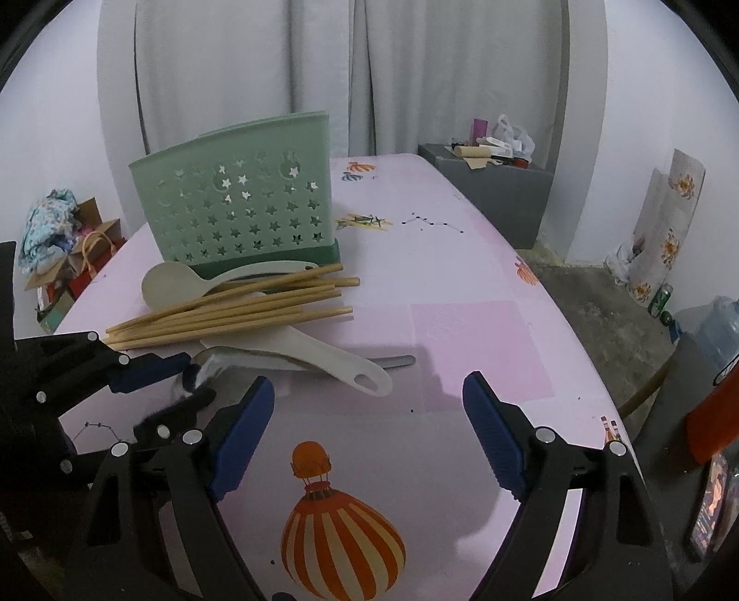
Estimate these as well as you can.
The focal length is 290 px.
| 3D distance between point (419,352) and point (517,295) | 119 mm |
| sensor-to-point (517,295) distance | 234 mm |
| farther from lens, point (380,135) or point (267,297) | point (380,135) |
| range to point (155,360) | 137 mm |
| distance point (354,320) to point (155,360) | 146 mm |
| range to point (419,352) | 191 mm |
